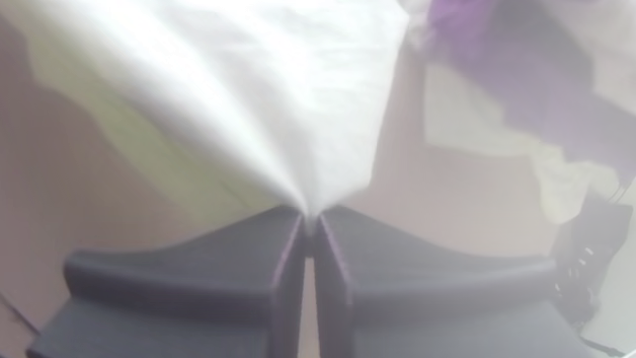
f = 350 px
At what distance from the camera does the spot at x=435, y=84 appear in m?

0.288 m.

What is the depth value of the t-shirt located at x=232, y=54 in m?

0.124 m.

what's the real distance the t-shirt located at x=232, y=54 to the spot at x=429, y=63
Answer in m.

0.192 m.

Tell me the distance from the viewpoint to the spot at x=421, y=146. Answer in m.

0.301 m.

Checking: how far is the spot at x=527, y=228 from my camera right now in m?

0.318 m.

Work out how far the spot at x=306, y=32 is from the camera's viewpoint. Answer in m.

0.132 m.

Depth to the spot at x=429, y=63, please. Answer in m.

0.263 m.

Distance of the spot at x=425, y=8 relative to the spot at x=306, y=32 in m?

0.188 m.

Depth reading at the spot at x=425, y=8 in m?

0.266 m.

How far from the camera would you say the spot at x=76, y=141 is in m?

0.261 m.

